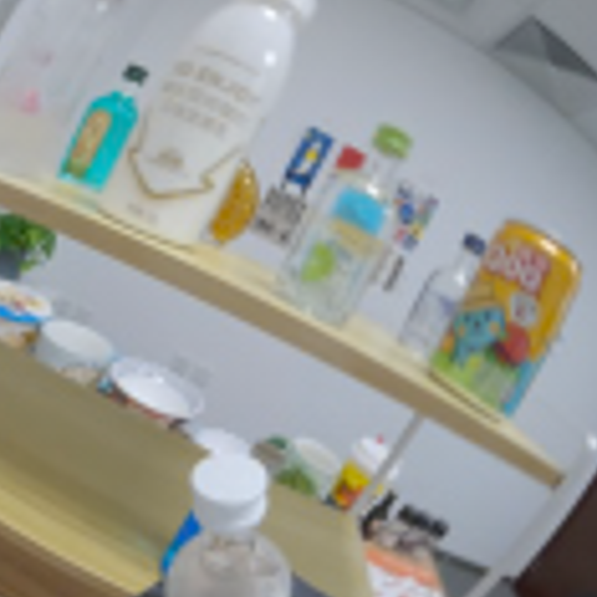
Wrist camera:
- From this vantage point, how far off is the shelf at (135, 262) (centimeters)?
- 16 centimeters
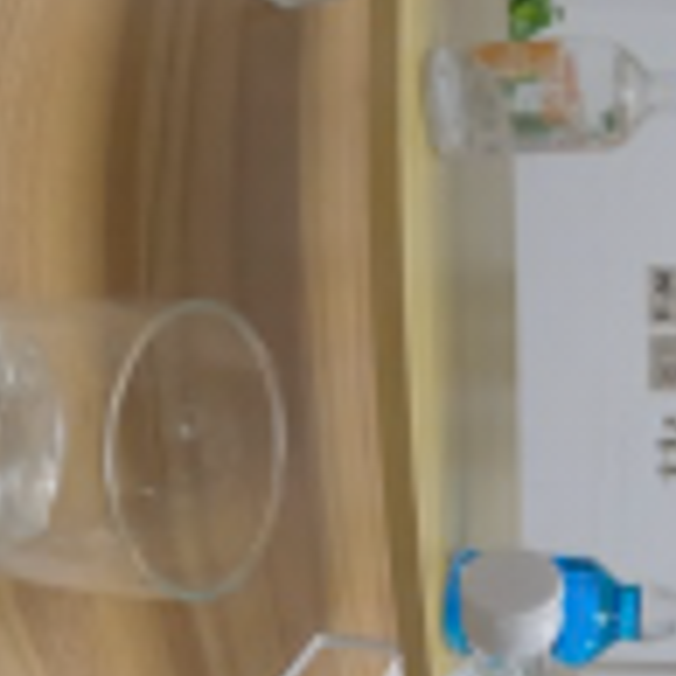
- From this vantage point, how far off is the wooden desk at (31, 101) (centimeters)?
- 22 centimeters
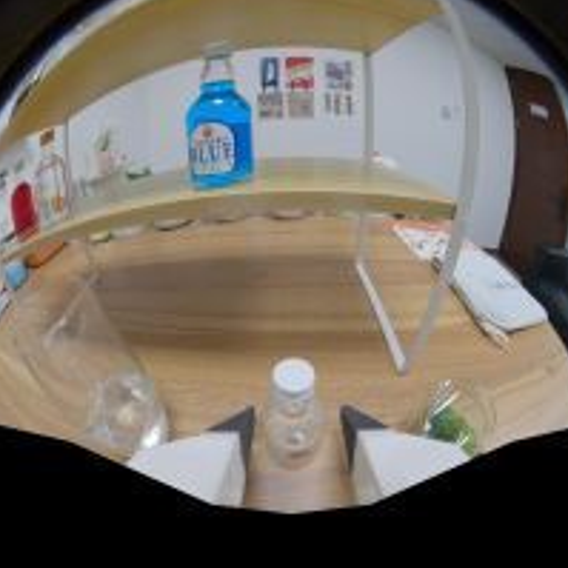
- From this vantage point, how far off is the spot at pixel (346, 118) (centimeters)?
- 153 centimeters
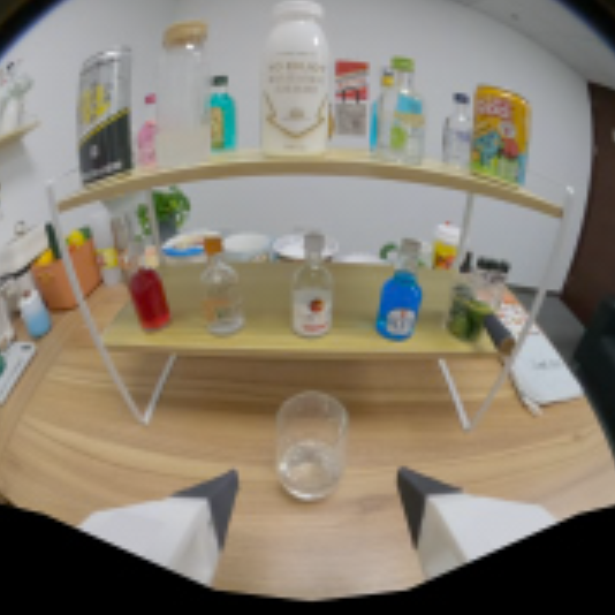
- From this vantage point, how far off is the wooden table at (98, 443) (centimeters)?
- 33 centimeters
